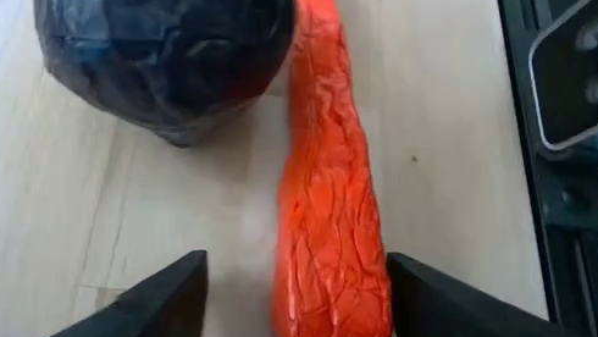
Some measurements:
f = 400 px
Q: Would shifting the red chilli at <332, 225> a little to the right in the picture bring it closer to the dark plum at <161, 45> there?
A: No.
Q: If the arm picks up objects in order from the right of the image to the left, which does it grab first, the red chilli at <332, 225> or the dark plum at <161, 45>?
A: The red chilli.
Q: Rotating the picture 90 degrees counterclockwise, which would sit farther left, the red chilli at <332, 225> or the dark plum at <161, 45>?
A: The dark plum.
